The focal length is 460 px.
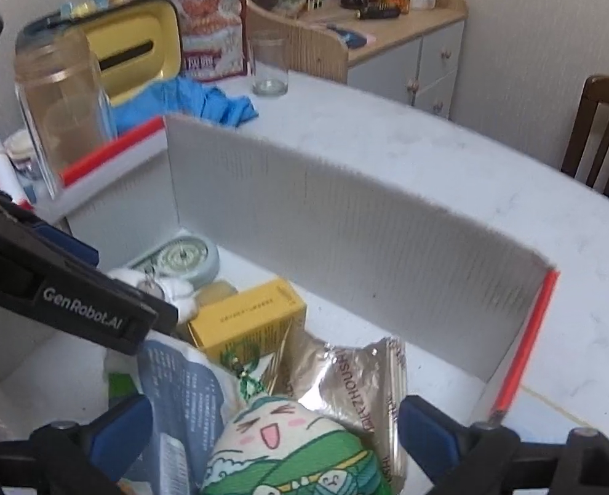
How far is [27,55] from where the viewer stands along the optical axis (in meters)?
0.260

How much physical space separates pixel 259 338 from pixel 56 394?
0.470 feet

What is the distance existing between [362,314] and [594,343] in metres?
0.192

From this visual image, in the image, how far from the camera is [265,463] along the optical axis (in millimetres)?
172

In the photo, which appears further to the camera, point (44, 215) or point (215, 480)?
point (44, 215)

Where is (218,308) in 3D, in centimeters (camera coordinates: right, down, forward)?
(-5.3, 3.7, 27.7)

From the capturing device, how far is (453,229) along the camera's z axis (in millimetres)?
235

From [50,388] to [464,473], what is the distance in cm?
28.1

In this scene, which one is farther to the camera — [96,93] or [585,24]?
[585,24]

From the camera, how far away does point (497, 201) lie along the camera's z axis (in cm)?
43.1

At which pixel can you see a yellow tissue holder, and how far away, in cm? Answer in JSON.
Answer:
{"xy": [135, 48], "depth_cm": 51.3}

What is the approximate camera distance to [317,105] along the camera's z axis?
1.869 feet

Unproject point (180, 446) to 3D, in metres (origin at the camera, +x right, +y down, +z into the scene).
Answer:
(-0.054, 0.087, 0.183)

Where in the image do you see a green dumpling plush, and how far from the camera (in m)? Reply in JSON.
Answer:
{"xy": [294, 476], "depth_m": 0.168}

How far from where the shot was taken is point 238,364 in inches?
10.75

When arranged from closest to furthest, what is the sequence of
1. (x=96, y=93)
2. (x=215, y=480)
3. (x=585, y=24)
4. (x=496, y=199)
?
(x=215, y=480)
(x=96, y=93)
(x=496, y=199)
(x=585, y=24)

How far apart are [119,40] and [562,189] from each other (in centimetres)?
54.8

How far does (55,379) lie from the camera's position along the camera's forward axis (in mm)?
268

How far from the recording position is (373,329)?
0.309 m
